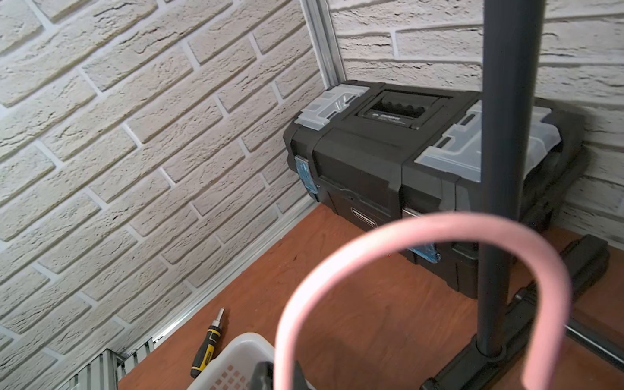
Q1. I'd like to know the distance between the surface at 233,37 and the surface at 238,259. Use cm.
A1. 44.4 centimeters

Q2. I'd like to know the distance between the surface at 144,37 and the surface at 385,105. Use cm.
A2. 40.8 centimeters

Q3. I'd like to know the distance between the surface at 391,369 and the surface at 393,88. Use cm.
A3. 41.9 centimeters

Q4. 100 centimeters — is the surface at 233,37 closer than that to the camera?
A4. yes

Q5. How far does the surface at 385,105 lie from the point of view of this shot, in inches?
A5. 20.7 inches

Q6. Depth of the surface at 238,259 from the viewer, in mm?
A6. 689 millimeters

